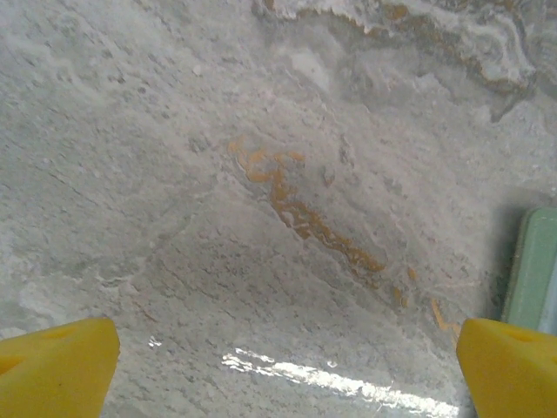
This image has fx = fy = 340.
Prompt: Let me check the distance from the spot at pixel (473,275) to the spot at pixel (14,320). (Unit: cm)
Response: 17.1 centimetres

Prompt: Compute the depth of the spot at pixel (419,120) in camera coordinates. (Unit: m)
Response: 0.121 metres

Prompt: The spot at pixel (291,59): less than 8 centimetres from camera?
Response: no

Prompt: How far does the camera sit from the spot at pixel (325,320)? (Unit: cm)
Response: 12.5 centimetres

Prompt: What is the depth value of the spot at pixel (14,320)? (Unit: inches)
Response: 4.9 inches

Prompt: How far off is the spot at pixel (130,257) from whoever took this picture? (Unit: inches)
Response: 4.9 inches

